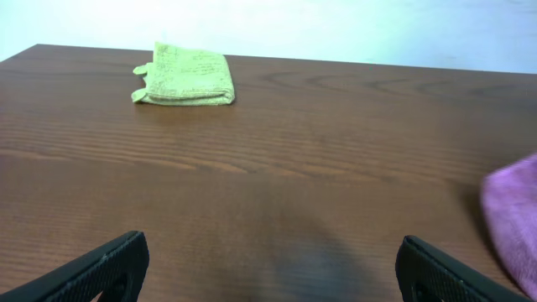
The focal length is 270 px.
**Question:** From the viewpoint of someone looking out from the camera, is the green cloth seen at (187,76) on their left or right?
**Answer:** left

**Question:** Would swinging the camera right bring the mauve cloth seen at (515,252) closer to the middle of the image?
**Answer:** yes

